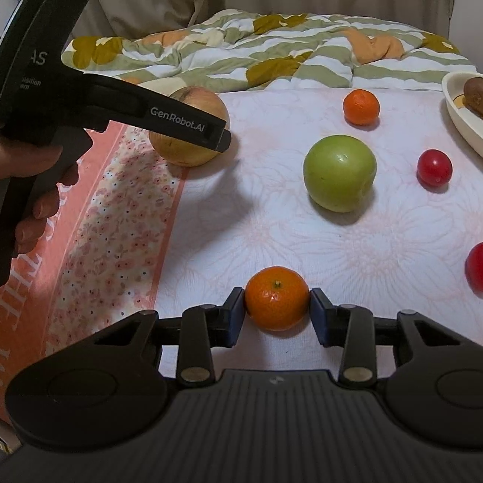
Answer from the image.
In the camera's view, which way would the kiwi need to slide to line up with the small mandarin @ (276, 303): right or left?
left
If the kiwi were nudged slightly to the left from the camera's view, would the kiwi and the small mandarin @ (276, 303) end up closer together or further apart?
closer together
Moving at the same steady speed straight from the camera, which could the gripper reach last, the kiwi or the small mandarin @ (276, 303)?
the kiwi
